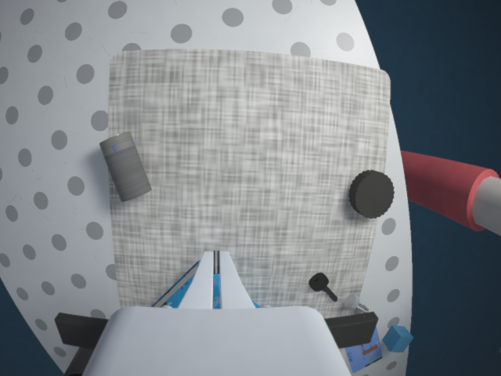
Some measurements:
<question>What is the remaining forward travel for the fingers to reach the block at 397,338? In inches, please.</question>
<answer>Close to 3.8 in.</answer>
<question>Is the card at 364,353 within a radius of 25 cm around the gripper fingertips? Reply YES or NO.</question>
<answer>NO.</answer>
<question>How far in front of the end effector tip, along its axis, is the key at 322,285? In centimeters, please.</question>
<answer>12.1 cm from the fingertips.</answer>
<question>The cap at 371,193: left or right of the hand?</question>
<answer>Easy: right.</answer>
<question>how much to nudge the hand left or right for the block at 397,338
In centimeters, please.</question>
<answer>That's 25.7 cm to the right.</answer>
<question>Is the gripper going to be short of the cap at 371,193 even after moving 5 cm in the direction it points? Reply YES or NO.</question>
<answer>YES.</answer>
